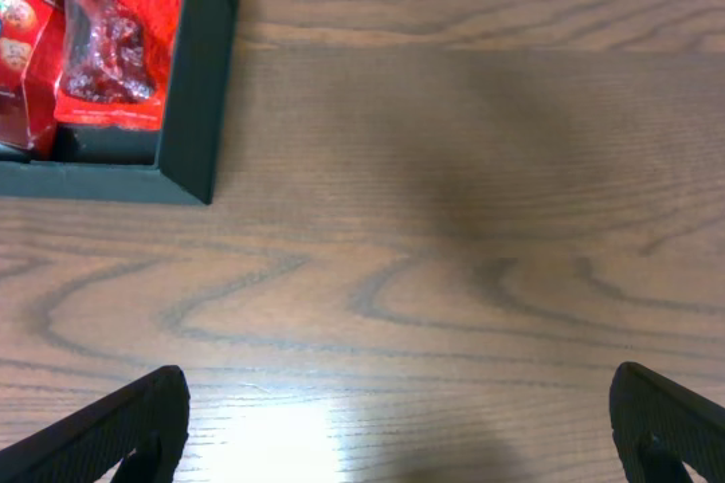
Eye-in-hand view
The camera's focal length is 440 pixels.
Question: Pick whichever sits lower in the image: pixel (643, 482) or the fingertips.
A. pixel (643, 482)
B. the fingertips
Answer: A

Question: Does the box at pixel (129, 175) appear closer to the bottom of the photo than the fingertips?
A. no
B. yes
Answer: A

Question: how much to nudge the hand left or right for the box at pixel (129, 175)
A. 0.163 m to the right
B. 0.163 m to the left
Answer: B

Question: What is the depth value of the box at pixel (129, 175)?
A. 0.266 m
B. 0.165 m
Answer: A

